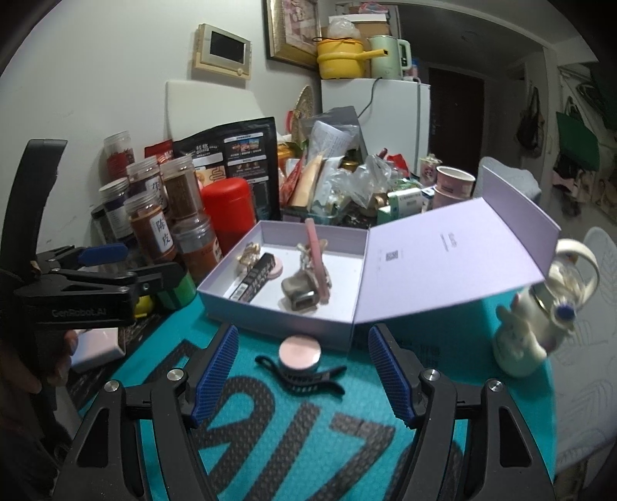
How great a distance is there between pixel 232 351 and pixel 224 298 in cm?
20.7

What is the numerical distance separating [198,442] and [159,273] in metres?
0.198

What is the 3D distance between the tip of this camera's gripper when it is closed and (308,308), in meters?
0.223

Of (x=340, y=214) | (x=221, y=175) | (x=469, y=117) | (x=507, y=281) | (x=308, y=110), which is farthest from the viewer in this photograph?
(x=469, y=117)

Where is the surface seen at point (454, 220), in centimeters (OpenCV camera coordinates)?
(22.7, -6.4, 30.1)

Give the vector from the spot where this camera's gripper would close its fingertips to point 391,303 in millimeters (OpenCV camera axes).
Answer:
(96, 8, 115)

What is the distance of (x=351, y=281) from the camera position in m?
0.394

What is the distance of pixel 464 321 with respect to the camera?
0.301 metres

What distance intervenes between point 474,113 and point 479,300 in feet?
12.378

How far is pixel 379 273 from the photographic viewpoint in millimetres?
298

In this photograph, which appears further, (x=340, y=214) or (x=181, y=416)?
(x=340, y=214)

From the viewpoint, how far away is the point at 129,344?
29.9 cm

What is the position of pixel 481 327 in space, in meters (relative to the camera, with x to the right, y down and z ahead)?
(0.278, 0.101, 0.284)

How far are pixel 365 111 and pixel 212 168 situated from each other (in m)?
0.803

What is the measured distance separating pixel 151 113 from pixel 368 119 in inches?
35.12

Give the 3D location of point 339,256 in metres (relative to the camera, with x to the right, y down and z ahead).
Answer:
(0.069, -0.012, 0.454)

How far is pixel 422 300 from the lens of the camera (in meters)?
0.223

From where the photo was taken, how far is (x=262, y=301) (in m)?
0.369

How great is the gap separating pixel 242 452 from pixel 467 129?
4123 mm

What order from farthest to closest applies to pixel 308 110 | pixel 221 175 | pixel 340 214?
pixel 308 110 → pixel 340 214 → pixel 221 175

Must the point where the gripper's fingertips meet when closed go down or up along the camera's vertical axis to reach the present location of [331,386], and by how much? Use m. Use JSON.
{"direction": "down", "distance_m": 0.100}

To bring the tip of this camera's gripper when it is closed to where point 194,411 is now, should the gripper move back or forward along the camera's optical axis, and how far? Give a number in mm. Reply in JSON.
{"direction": "back", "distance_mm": 68}

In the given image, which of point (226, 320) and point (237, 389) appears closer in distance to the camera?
point (237, 389)

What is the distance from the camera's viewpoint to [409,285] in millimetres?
251

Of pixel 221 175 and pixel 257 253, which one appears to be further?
pixel 221 175

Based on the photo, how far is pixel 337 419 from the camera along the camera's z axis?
21.3cm

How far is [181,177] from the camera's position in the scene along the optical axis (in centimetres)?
33.0
